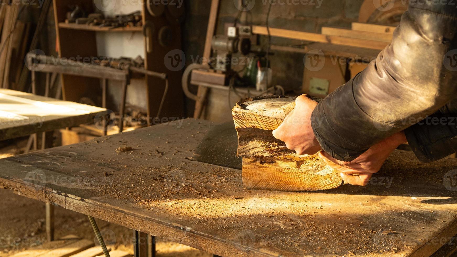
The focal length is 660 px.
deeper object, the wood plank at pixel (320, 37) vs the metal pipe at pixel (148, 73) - the metal pipe
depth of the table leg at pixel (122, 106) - 4.46 m
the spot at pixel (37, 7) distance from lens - 5.55 m
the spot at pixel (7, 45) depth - 5.42 m
